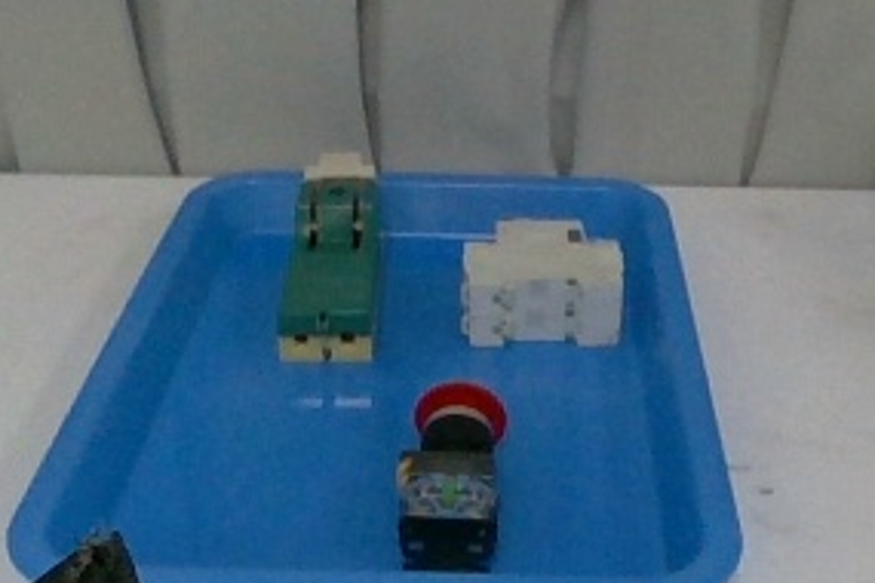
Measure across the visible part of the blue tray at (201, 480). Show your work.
Physical span ≈ 25.9 cm
Opposite edges: (88, 383), (711, 400)
Span in the image = √((711 - 88)² + (400 - 383)²) = 623 px
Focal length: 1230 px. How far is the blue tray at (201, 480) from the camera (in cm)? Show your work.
Distance = focal length × physical span / span in the image = 1230 × 25.9 / 623 = 51.1 cm
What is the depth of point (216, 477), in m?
0.510
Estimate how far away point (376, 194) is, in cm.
64.0
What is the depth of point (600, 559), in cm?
47.5
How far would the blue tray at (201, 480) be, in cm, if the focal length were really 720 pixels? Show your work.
Distance = focal length × physical span / span in the image = 720 × 25.9 / 623 = 29.9 cm
